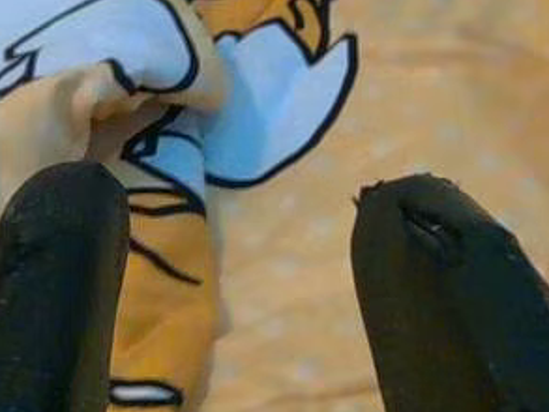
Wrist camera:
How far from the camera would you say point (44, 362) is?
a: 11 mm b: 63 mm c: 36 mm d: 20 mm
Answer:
b: 63 mm
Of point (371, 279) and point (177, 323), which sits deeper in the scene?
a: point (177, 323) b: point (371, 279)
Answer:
a: point (177, 323)
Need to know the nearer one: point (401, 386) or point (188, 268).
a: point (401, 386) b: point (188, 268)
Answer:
a: point (401, 386)
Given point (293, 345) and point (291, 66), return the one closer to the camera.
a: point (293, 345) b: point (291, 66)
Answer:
a: point (293, 345)
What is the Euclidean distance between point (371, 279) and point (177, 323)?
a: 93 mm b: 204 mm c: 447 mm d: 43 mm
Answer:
b: 204 mm
